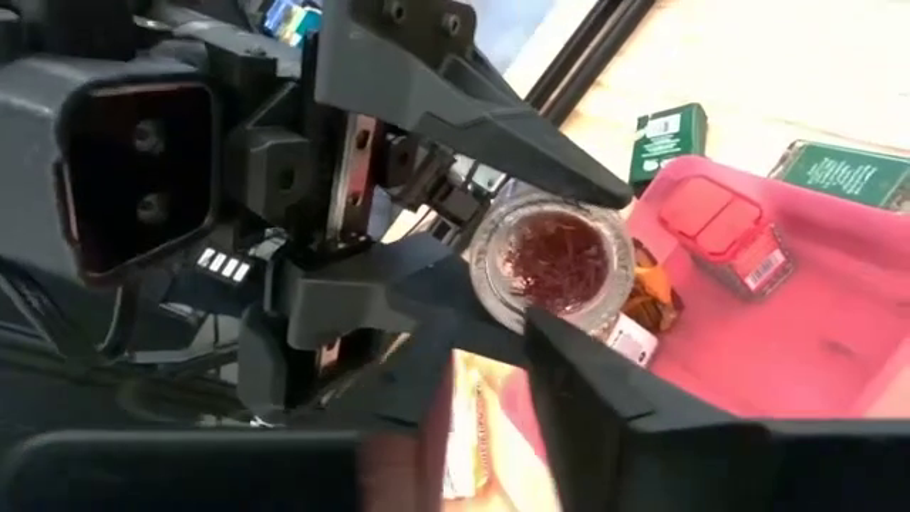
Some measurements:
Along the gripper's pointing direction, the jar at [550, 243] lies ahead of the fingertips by 13 millimeters.
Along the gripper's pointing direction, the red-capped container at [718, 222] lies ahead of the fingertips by 195 millimeters.
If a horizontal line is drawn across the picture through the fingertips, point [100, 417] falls below it.
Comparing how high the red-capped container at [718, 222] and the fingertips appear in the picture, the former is higher.
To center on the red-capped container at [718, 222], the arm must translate right.
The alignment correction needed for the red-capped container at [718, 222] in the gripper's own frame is 164 millimeters right and 32 millimeters down.
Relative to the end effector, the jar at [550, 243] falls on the right.
